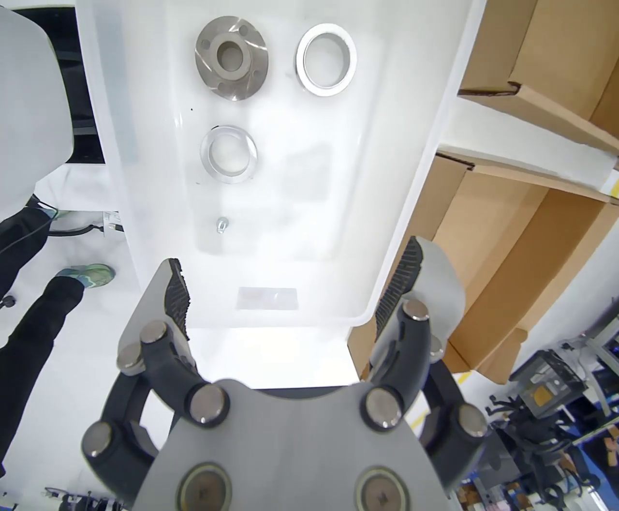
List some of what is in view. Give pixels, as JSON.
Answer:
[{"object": "clear plastic tray", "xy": [425, 145]}]

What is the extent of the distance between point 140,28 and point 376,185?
241mm

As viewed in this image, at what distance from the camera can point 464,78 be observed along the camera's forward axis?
0.622ft

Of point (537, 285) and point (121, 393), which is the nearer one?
point (121, 393)

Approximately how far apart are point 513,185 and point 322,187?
0.244 m

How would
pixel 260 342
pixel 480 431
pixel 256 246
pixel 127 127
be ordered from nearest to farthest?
pixel 480 431, pixel 127 127, pixel 256 246, pixel 260 342

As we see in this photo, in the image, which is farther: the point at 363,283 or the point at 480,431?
the point at 363,283

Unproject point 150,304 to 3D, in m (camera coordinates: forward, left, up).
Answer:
(0.092, 0.057, -0.022)

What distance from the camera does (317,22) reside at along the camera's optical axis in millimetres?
173

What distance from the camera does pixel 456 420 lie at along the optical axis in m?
0.063

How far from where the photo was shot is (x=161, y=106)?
0.193 metres

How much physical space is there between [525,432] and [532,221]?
378.9cm

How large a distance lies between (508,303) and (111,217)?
120.8cm

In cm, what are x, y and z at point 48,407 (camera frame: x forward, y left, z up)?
(165.5, 189.1, -123.0)

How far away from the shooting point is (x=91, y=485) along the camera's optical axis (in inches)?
100.35

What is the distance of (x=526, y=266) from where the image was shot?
0.304 metres

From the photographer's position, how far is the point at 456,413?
6.5 centimetres

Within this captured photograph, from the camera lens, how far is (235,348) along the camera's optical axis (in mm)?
380
